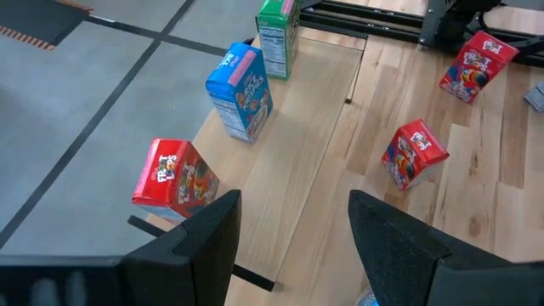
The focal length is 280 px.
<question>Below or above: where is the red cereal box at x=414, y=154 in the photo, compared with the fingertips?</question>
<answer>In the photo, the red cereal box at x=414, y=154 is above the fingertips.</answer>
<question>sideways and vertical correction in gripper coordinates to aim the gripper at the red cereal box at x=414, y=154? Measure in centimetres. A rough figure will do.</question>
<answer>20 centimetres to the right; 9 centimetres down.</answer>
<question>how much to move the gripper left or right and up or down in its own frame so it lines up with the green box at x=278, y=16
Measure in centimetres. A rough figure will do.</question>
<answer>1 centimetre to the left; 10 centimetres up.</answer>
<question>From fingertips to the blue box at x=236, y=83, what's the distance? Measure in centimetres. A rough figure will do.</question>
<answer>23 centimetres.</answer>
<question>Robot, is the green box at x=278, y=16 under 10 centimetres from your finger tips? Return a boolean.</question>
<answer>False</answer>
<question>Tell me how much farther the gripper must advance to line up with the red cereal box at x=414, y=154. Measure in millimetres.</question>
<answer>300 millimetres.</answer>
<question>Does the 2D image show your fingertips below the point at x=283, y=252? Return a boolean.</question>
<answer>False.</answer>
